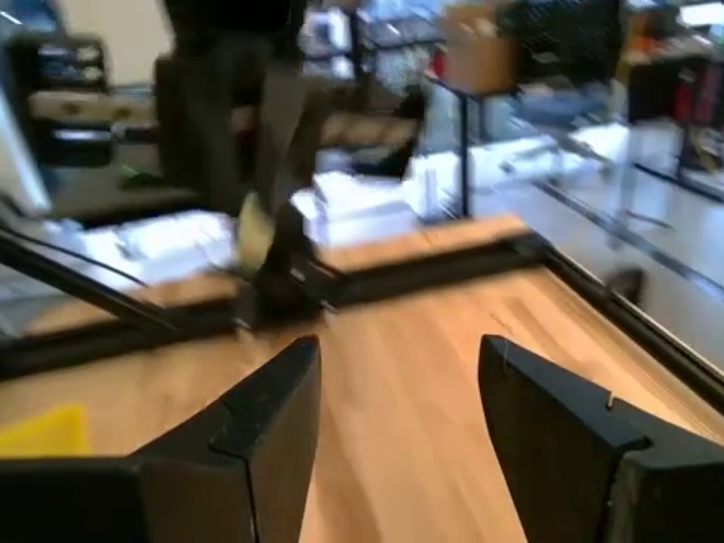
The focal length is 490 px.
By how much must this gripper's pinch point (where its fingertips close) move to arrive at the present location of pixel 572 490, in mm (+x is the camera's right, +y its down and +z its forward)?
(19, 12, -41)

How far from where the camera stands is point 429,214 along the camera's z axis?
9.610 ft

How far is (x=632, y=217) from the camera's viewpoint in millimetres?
2683

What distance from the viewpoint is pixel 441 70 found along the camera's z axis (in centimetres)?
247.2

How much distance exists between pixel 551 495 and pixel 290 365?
0.047m

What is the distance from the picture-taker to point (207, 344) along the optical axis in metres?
0.600

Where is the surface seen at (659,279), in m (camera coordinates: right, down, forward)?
(1.310, 0.037, 2.138)

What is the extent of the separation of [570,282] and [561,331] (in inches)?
3.96

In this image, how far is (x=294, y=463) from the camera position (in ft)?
0.262

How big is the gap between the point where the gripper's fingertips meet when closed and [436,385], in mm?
409

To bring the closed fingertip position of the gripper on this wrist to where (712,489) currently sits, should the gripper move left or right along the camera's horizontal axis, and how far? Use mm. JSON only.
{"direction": "right", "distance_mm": 22}

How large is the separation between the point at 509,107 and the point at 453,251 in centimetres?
317.3

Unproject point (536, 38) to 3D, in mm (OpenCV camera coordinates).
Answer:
(725, -972, 2023)

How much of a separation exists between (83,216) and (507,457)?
3.311 feet

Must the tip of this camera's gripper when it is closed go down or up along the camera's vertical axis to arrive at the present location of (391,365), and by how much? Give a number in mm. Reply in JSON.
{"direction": "down", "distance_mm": 84}

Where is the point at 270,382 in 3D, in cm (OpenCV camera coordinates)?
(-1.5, 1.8, 7.9)

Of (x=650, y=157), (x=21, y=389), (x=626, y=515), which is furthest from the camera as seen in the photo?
(x=650, y=157)

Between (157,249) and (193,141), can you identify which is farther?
(157,249)

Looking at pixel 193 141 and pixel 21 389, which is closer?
pixel 193 141

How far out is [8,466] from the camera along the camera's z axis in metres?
0.034

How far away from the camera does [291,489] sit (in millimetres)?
78

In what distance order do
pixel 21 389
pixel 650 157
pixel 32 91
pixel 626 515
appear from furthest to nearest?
pixel 650 157, pixel 21 389, pixel 32 91, pixel 626 515

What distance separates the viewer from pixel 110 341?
0.602 m

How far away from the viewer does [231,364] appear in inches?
22.17

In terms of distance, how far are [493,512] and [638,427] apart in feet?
1.169

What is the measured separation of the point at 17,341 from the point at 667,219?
9.575ft

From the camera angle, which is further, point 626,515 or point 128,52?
point 128,52
